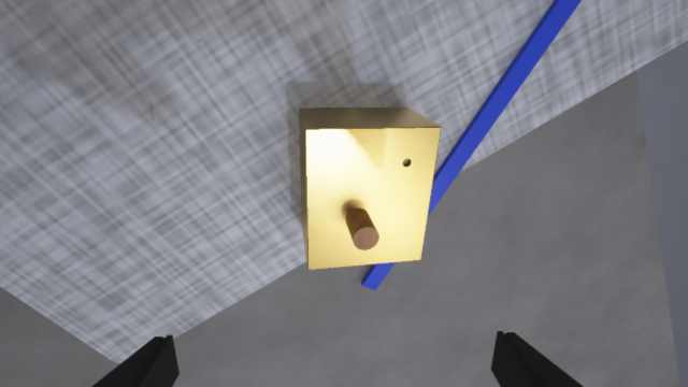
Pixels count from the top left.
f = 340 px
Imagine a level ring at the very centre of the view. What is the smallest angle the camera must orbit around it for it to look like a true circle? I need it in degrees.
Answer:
27
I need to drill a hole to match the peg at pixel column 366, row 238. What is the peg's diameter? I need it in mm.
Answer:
11
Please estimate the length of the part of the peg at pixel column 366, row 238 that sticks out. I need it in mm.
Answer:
17
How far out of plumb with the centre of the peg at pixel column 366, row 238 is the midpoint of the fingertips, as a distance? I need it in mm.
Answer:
23
